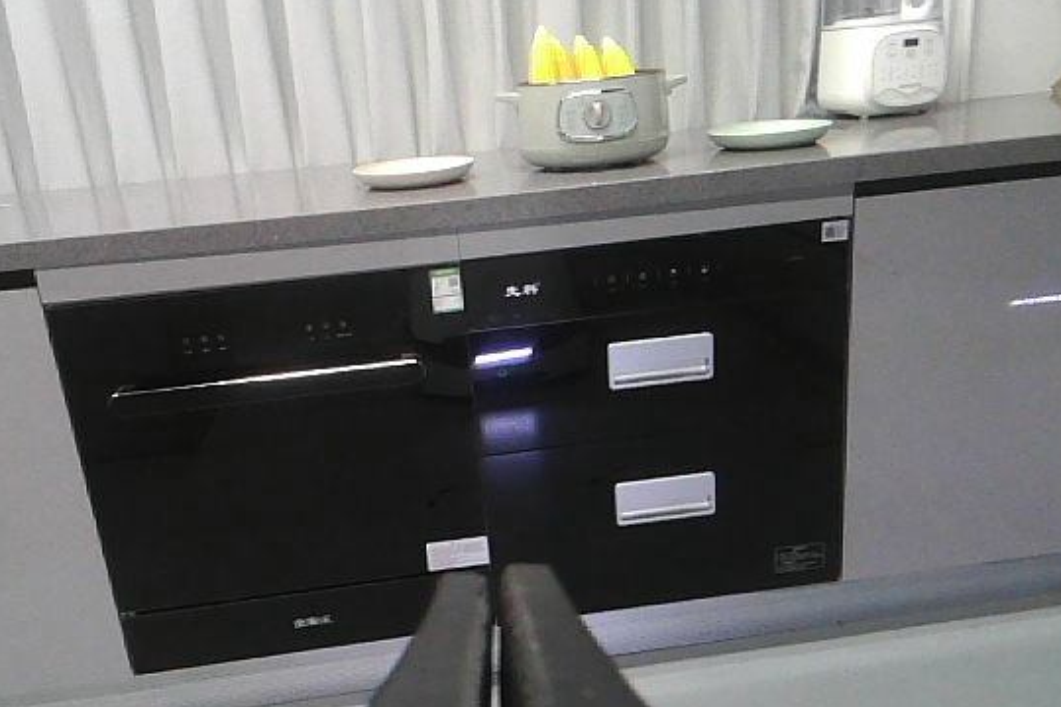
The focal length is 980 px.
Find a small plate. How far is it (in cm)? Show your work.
Pixel: (415, 171)
Edge pixels: (358, 176), (468, 168)
Size in pixels = sqrt((468 - 358)^2 + (176 - 168)^2) = 110 px
Physical size: about 16.9 cm
Distance = focal length * physical size / size in pixels = 980 * 16.9 / 110 = 150.6 cm
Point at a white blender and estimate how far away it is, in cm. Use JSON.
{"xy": [881, 38], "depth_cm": 176.3}
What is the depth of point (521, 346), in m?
1.463
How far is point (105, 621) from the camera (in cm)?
154.1
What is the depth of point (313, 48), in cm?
187.2
